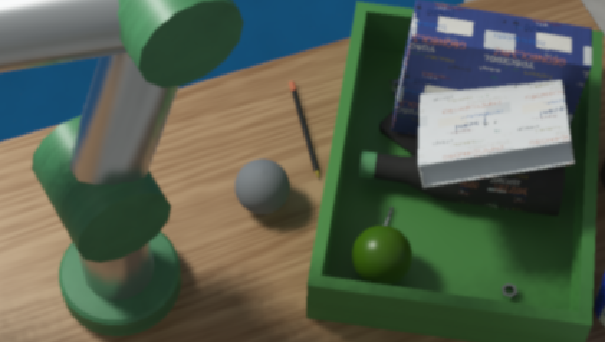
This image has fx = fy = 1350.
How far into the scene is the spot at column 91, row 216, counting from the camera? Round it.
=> 1.3m
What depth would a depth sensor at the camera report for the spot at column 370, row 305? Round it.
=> 1.5m
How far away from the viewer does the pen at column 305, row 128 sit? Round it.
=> 1.6m
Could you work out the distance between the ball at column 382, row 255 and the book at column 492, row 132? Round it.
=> 0.2m
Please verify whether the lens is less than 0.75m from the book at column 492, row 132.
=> no
